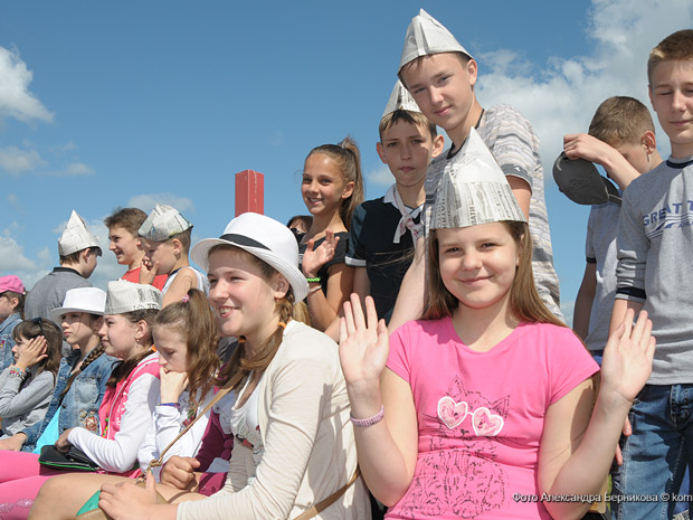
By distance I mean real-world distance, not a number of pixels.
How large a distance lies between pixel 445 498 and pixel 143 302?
3.38m

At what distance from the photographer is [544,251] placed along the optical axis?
270cm

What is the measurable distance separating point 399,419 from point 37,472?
10.5 feet

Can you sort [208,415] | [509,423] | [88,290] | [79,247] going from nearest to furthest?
1. [509,423]
2. [208,415]
3. [88,290]
4. [79,247]

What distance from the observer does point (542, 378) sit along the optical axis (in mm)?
2112

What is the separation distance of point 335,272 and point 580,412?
2306 millimetres

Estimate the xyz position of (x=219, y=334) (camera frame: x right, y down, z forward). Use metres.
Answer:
(-0.89, 0.53, 4.36)

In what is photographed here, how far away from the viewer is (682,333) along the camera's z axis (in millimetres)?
2383

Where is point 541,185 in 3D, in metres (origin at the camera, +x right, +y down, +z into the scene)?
(0.88, -0.34, 2.75)

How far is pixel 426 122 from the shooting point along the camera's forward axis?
12.6 ft

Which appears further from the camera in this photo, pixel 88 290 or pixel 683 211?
pixel 88 290

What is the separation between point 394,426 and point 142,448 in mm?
2207

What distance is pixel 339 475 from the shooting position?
2.53 metres

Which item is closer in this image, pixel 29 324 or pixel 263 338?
pixel 263 338

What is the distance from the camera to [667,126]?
8.11ft

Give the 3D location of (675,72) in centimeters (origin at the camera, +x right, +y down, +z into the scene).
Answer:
(131, -75, 242)

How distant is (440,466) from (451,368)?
343 mm

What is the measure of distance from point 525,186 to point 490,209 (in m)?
0.47

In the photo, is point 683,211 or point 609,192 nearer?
point 683,211

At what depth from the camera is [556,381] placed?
2.10 m

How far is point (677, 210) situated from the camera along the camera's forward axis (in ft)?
8.08

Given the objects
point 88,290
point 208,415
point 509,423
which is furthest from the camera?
point 88,290

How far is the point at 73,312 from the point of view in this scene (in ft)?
18.3
